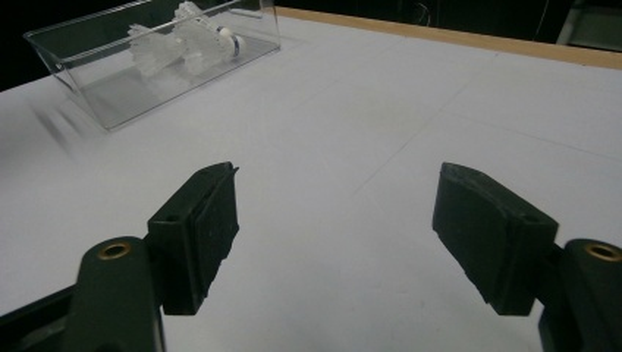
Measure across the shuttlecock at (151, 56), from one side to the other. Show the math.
Actual size ~ 5.3 cm
Edges: (147, 74), (158, 33)
Size in the image = sqrt((158 - 147)**2 + (74 - 33)**2) = 42 px
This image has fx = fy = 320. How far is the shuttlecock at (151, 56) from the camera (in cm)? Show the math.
Distance from the camera = focal length * actual size / size in the image = 320 * 5.3 / 42 = 40.4 cm
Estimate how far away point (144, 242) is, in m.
0.067
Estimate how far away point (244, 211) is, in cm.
26.8
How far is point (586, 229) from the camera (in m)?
0.226
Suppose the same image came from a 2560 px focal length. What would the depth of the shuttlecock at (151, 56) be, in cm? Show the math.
Distance from the camera = focal length * actual size / size in the image = 2560 * 5.3 / 42 = 323.0 cm
